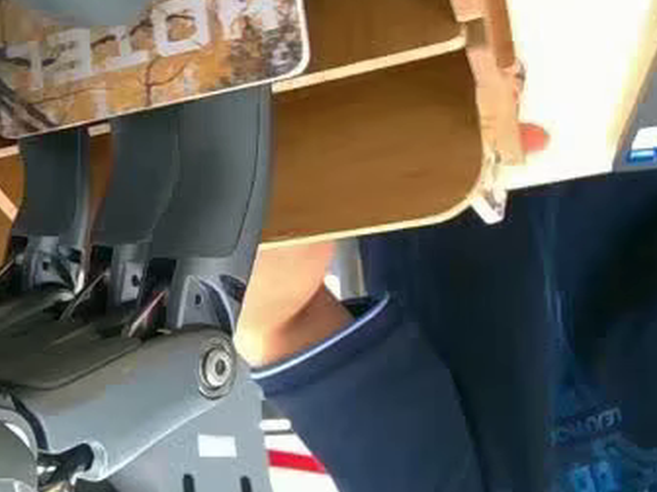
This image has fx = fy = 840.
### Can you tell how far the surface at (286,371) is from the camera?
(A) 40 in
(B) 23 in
(B)

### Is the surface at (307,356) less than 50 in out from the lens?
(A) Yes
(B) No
(A)

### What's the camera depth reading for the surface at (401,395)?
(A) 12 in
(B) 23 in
(B)

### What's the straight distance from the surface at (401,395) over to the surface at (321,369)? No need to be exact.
2 in

